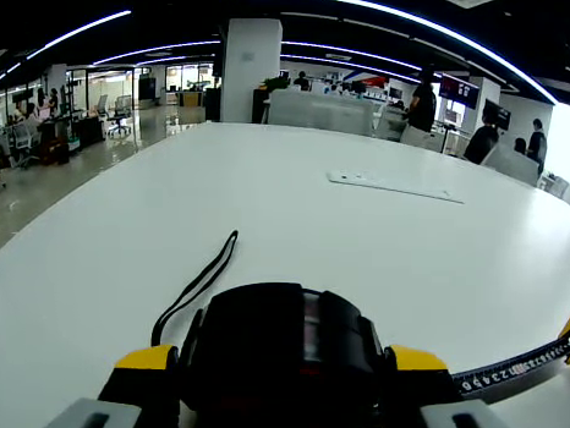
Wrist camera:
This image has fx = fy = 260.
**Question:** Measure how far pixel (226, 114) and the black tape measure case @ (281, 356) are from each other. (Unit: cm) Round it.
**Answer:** 533

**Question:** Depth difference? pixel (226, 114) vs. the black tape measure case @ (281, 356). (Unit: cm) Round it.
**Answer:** 478

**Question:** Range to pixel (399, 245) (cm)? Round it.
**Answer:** 28

